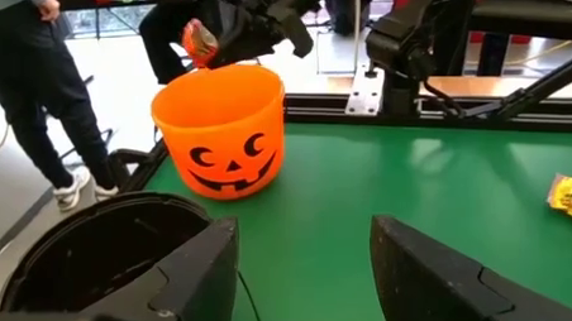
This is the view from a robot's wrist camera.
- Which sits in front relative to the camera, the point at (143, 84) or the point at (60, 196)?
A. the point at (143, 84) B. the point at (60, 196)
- B. the point at (60, 196)
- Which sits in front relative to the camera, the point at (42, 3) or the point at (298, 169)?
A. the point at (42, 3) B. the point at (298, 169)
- B. the point at (298, 169)
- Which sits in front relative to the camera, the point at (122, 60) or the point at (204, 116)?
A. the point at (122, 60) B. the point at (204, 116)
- B. the point at (204, 116)
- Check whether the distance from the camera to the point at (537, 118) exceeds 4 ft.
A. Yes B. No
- B. No
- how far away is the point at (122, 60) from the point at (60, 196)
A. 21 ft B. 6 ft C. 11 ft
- B. 6 ft
